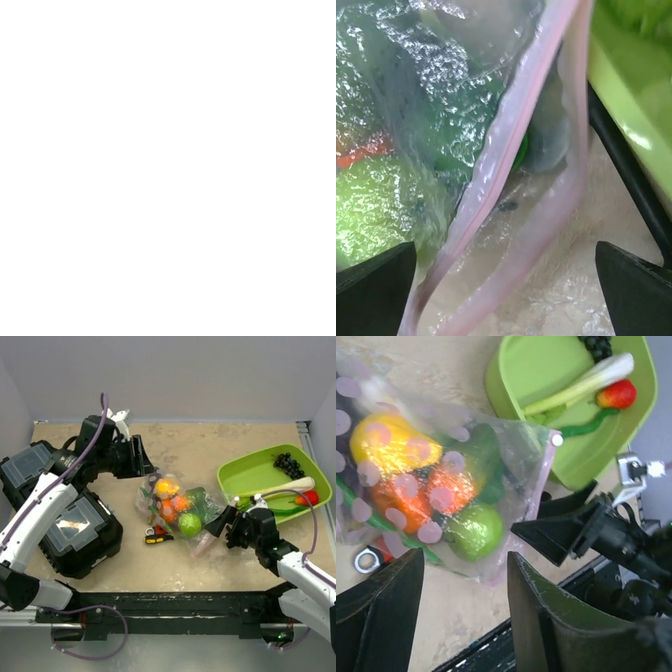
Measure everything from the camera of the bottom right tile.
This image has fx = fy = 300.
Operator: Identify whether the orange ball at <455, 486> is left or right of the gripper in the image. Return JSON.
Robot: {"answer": "left"}
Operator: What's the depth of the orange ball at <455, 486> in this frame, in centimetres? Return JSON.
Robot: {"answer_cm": 33.4}
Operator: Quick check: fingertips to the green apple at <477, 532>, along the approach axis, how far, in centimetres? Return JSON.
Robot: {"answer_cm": 14.2}
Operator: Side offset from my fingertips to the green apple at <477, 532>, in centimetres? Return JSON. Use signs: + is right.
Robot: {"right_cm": 0.4}
